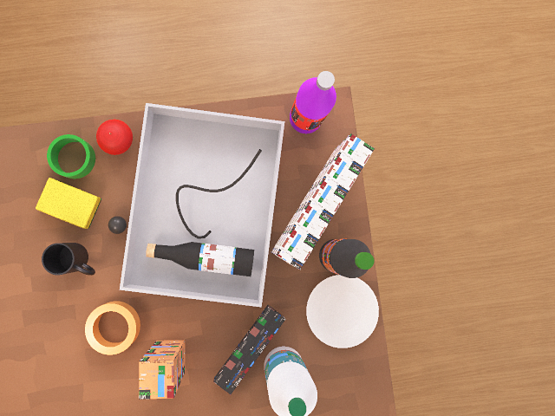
Checking the bottle at (346, 257) against the plate at (342, 311), the one with less depth is the bottle.
Given the box at (162, 369) and the spot at pixel (183, 145), the farther one from the lens is the spot at pixel (183, 145).
In this photo, of the spot at pixel (309, 406) and the spot at pixel (225, 276), the one closer to the camera is the spot at pixel (309, 406).
The scene depth at the spot at pixel (95, 100) is 6ft.
Seen from the camera, the spot at pixel (221, 263) lies at a depth of 4ft.
The depth of the spot at pixel (231, 222) is 4ft.
